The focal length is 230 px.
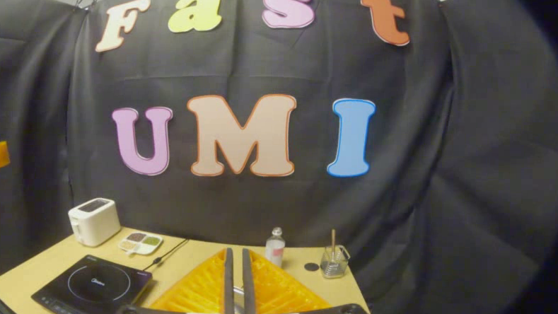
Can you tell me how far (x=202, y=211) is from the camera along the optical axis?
2.615 feet

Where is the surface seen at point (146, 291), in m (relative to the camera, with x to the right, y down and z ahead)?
(-0.369, 0.462, 0.473)

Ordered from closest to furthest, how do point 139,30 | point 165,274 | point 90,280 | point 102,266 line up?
point 90,280, point 102,266, point 165,274, point 139,30

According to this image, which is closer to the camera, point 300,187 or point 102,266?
point 102,266

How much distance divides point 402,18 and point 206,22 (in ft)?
2.713

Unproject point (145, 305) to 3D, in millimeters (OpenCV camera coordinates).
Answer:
(-341, 472, 415)

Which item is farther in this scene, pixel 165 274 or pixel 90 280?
pixel 165 274

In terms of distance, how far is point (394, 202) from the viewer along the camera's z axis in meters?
0.797

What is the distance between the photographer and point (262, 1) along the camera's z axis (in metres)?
0.686

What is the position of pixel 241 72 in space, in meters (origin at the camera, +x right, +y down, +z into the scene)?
(-0.118, -0.325, 0.712)

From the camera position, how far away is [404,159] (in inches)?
29.41

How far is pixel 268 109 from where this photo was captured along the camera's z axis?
0.719m

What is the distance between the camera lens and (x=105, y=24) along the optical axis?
0.642 metres

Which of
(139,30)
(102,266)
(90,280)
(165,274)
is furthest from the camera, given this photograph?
(139,30)

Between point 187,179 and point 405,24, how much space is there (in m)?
1.150

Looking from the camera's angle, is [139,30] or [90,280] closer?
[90,280]

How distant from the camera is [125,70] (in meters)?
0.679

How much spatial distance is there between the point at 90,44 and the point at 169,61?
0.497m

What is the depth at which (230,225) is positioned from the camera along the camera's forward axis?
2.664ft

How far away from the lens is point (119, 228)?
0.761 meters

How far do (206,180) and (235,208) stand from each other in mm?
156

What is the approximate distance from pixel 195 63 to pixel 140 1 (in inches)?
20.51

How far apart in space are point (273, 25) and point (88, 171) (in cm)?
103.3
